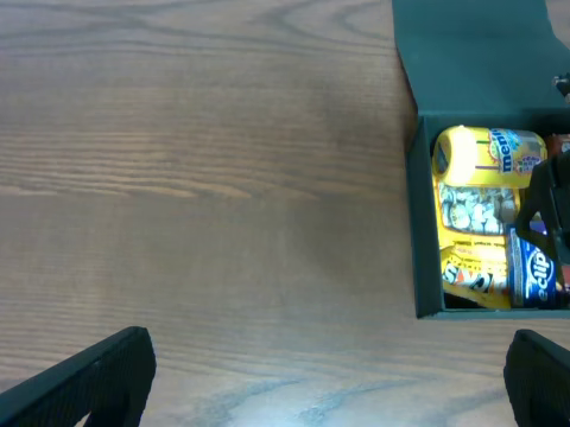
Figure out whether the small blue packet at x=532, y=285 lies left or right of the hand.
right

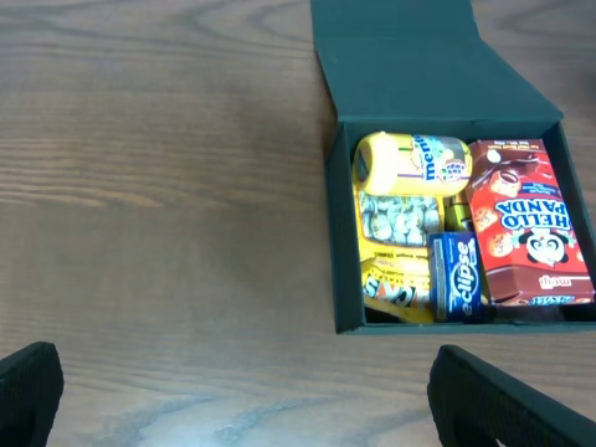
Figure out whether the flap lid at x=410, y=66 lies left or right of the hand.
right

